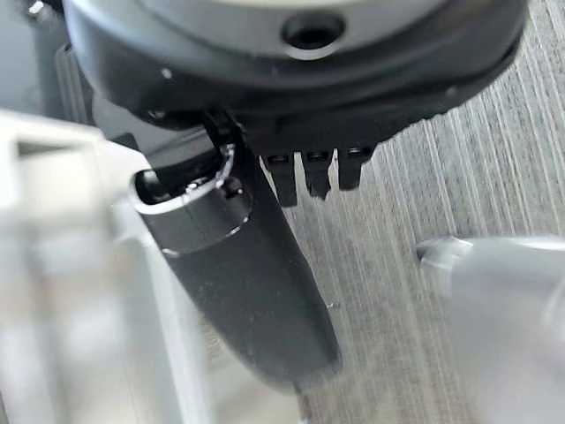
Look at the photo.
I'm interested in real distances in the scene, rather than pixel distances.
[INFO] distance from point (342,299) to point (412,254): 20.3 centimetres
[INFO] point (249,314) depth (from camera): 7.4 centimetres
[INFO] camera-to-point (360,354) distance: 65.9 centimetres
